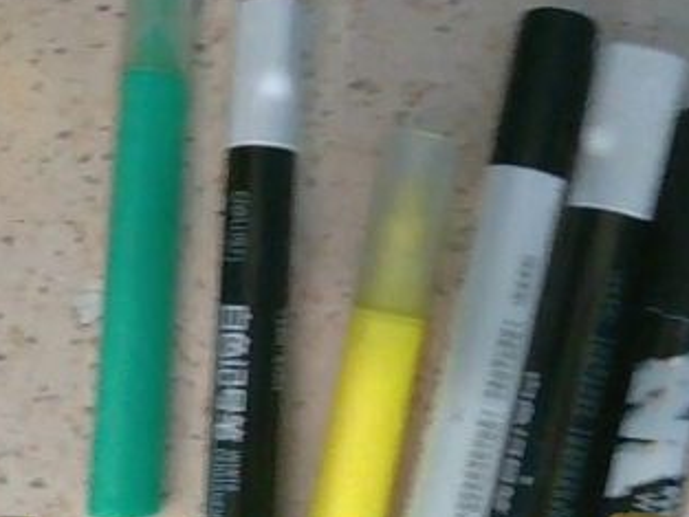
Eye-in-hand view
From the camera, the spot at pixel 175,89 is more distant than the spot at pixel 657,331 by 2.8 cm.
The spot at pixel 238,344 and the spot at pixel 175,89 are 5.7 cm apart.
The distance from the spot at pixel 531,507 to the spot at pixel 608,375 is 2.7 cm.
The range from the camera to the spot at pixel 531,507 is 15.6 cm.
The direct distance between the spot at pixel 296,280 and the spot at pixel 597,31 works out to 7.7 cm.
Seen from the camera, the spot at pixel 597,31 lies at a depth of 16.4 cm.
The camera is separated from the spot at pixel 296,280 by 18.2 cm.
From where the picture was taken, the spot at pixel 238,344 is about 16.8 cm away.
